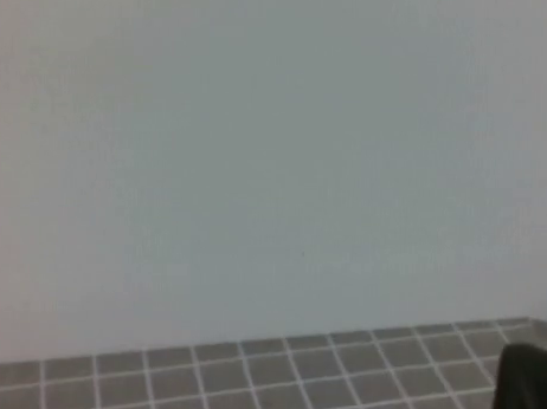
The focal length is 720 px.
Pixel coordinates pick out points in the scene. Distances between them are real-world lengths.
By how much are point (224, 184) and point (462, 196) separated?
24.7 centimetres

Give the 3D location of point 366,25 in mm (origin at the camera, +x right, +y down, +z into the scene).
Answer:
(76, -147, 589)

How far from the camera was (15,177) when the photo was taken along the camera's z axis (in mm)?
578

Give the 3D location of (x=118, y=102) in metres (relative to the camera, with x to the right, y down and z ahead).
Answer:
(-0.123, -0.081, 0.569)

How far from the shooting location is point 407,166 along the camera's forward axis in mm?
679

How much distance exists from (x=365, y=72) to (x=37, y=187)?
0.29m

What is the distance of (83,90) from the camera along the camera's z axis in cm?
55.7

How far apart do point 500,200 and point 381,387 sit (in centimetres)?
22.4

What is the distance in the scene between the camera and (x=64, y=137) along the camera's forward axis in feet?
1.88

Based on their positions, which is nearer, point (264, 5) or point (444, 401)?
point (264, 5)

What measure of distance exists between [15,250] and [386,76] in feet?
1.15

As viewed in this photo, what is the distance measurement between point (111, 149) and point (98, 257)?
0.11 metres

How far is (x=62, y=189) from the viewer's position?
0.59m

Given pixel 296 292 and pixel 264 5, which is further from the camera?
pixel 296 292

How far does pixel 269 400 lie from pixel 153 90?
31.4 centimetres

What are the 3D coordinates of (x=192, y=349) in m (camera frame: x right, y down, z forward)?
(-0.082, 0.146, 0.722)

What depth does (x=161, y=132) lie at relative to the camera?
0.59 metres

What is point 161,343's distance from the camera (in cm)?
72.1

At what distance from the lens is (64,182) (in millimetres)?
592

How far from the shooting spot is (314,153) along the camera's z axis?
0.64 m
